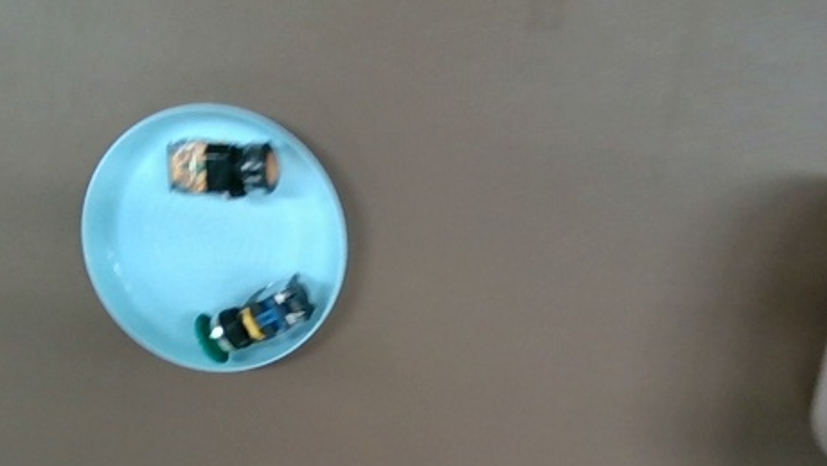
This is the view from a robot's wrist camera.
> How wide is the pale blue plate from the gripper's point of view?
My estimate is 18.5 centimetres.
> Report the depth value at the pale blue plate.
Around 50.1 centimetres.
